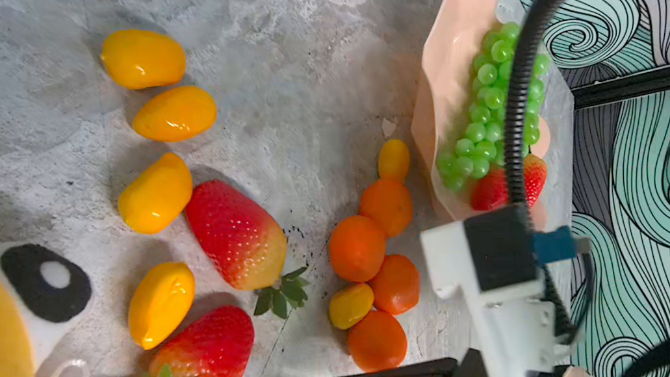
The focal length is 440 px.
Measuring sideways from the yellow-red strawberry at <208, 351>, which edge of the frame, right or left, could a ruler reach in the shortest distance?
Left
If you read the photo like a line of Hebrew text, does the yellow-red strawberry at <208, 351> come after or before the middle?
After
